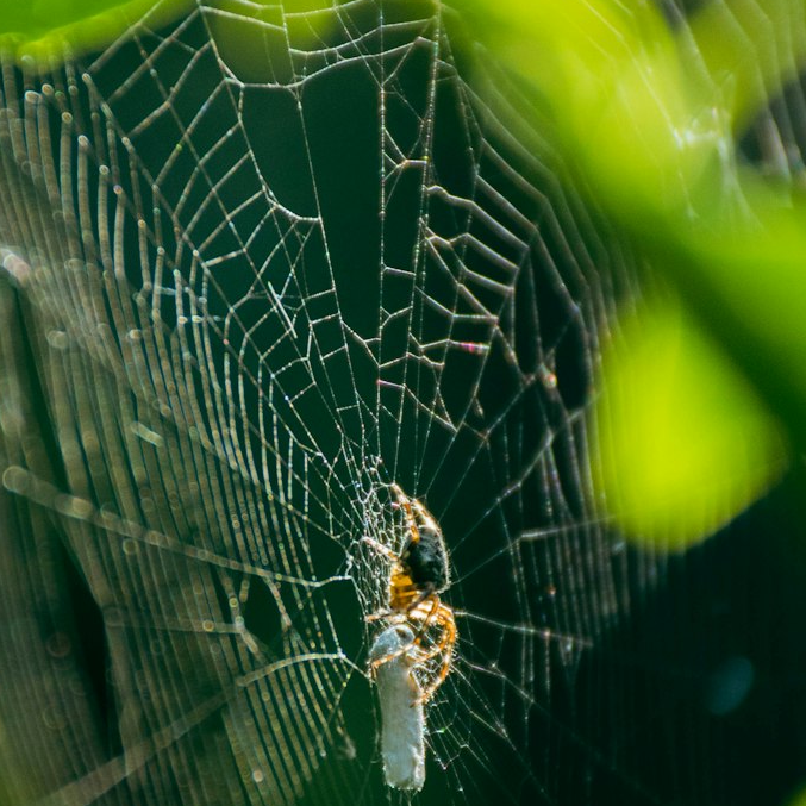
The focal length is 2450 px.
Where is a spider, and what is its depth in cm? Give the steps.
Position in the image: (418, 595)
Endpoints: (406, 493), (428, 700)
Apparent size = √((428 - 406)² + (700 - 493)²) = 208 px
Actual size ≈ 1.2 cm
Distance = focal length · actual size / apparent size = 2450 · 1.2 / 208 = 14.1 cm
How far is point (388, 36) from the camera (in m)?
0.126
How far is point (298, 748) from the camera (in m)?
0.171
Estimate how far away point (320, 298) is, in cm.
14.4
